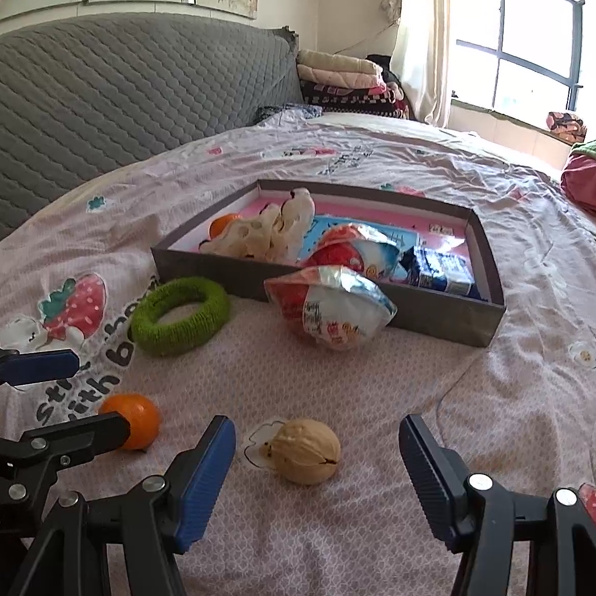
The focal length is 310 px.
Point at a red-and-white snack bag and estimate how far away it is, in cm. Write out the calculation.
Position in the image: (333, 308)
Opposite edges: (302, 269), (365, 342)
Apparent size = √((365 − 302)² + (342 − 269)²) = 96 px
Physical size ≈ 5.8 cm
Depth = focal length × physical size / apparent size = 310 × 5.8 / 96 = 18.7 cm
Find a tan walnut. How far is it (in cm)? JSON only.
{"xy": [306, 450], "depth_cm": 13.7}
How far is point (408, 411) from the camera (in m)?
0.170
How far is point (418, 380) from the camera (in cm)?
18.6
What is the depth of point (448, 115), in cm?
192.1
